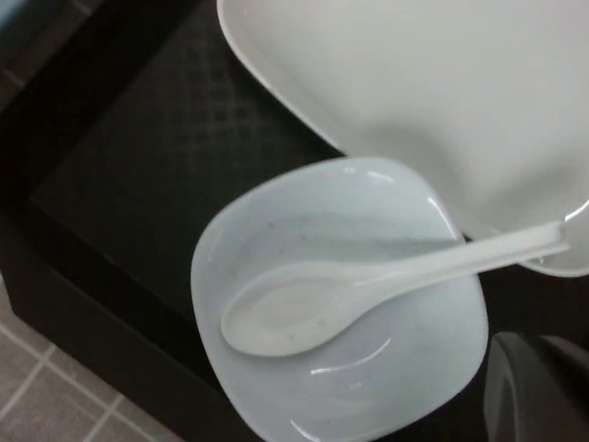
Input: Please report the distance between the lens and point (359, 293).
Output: Maybe 10.3 in.
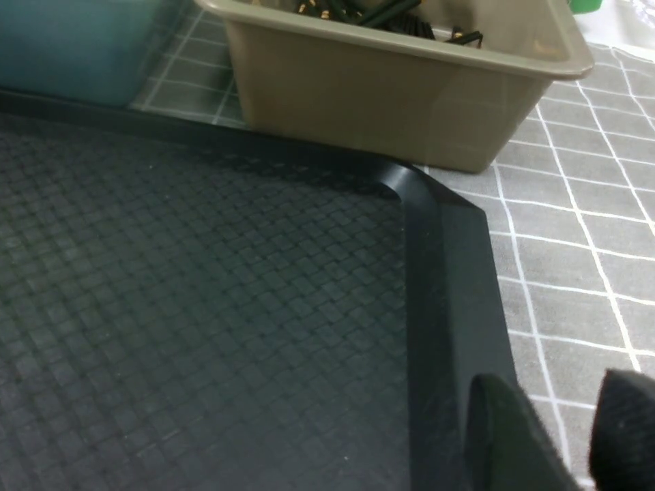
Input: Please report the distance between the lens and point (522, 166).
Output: Maybe 16.9 in.
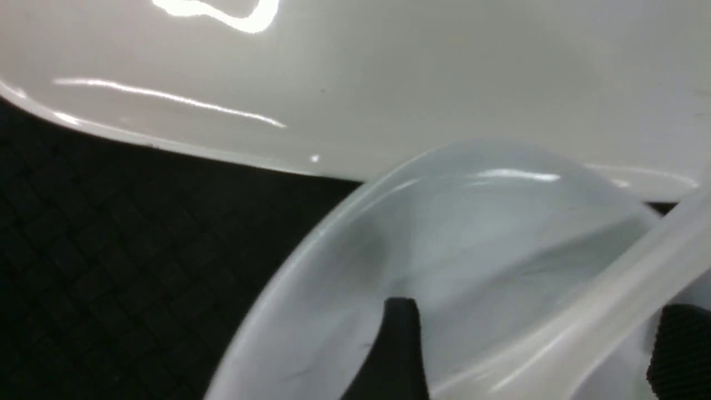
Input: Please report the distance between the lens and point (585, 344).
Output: Maybe 4.6 in.
